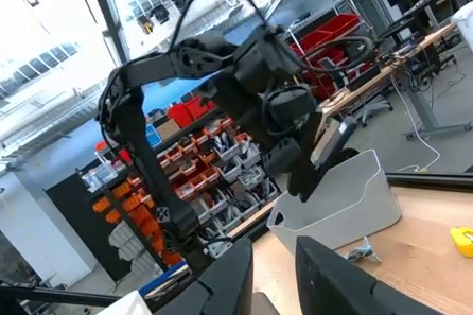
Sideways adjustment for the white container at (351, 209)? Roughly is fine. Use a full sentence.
Seen from the wrist camera, the white container at (351, 209) is offset from the fingertips by 15 centimetres to the right.

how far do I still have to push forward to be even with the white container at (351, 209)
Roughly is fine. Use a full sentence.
Ignoring sideways offset, the white container at (351, 209) is ahead of the fingertips along the gripper's axis by 35 centimetres.

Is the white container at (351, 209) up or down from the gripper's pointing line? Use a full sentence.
In the gripper frame, the vertical direction toward the white container at (351, 209) is down.

